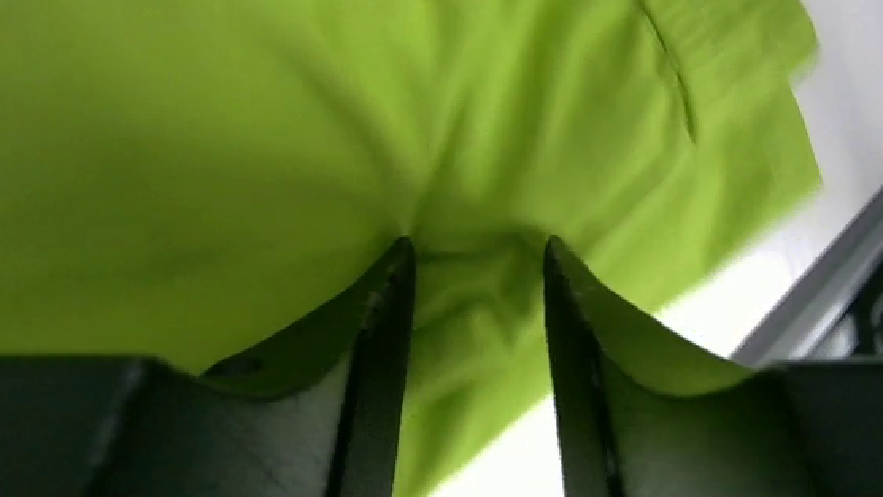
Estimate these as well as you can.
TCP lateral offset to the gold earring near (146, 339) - Not in view
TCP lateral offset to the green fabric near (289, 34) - Left 1.5 in
